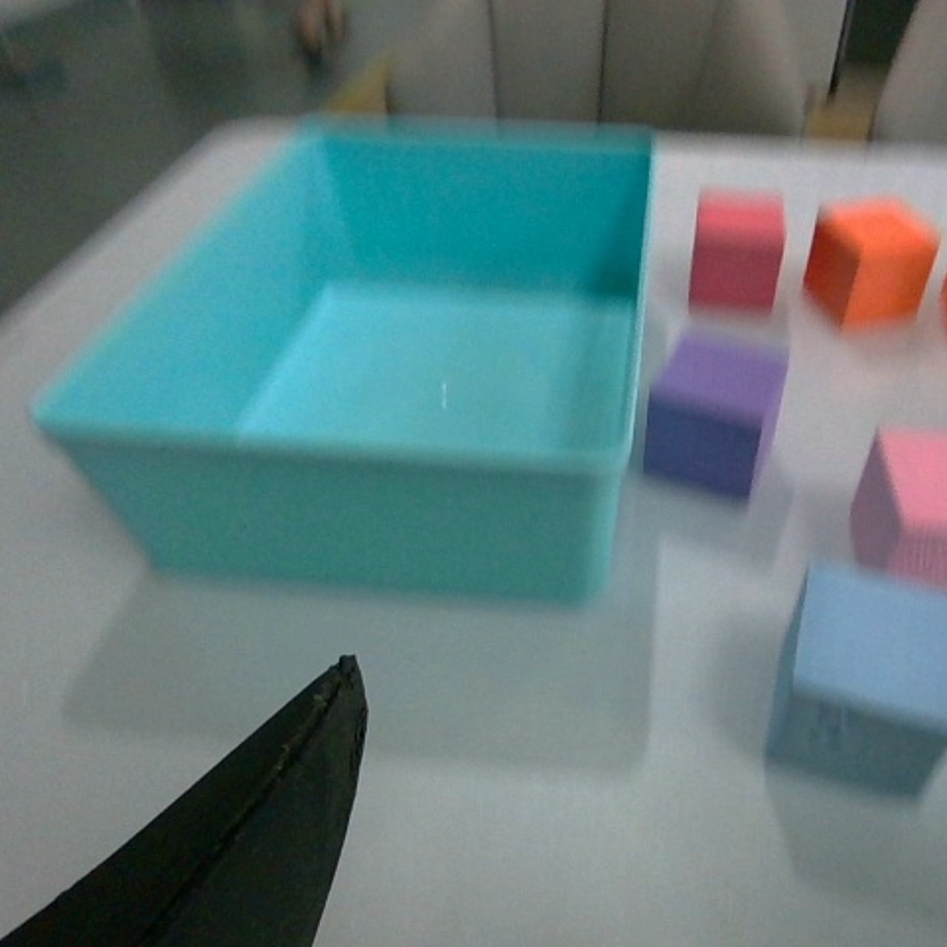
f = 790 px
Reading the scene left to right like a line of text, which comes first, the purple cube at (715, 403) or the blue foam cube at (873, 669)? -> the purple cube
With the camera turned upside down around its lens axis, which side of the purple cube at (715, 403) would the blue foam cube at (873, 669) be on, right or left? -> left
